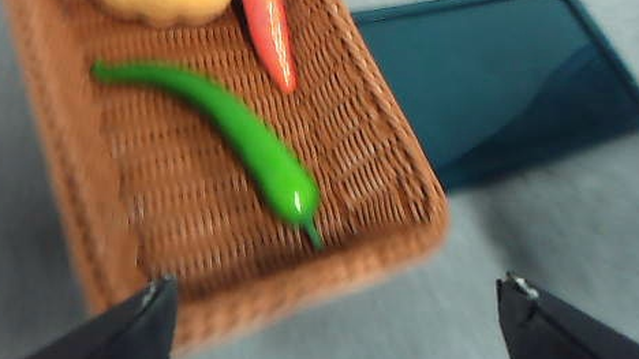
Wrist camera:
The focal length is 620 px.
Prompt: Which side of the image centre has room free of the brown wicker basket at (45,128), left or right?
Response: right

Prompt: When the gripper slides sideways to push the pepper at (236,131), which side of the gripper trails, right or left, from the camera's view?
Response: right

